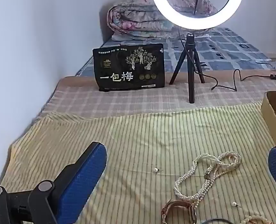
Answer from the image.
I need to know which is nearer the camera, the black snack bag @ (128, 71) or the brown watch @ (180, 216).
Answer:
The brown watch.
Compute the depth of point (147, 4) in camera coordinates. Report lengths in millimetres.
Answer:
1094 millimetres.
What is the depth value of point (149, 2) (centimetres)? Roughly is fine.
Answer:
109 centimetres.
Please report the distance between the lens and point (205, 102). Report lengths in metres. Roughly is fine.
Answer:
0.55 metres.
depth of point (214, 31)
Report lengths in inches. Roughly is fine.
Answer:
55 inches.
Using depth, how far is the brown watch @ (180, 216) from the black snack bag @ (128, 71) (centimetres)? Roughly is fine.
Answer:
47 centimetres.
